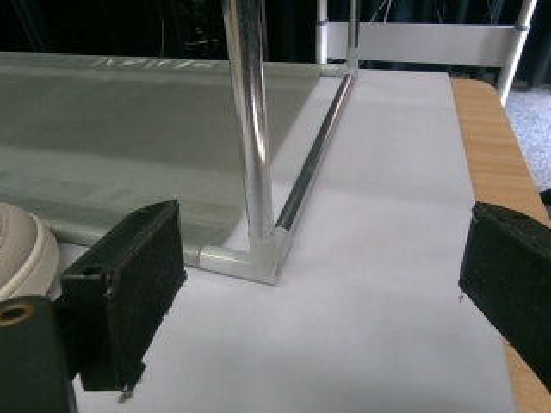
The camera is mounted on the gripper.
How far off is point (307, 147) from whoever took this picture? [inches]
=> Approximately 10.1 inches.
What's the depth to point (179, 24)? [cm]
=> Approximately 167.5 centimeters.
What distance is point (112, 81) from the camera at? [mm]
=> Approximately 378 millimeters.
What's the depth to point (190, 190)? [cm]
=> Approximately 22.1 centimeters.
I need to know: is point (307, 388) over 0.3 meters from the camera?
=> No.
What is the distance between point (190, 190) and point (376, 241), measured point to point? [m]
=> Approximately 0.110 meters.
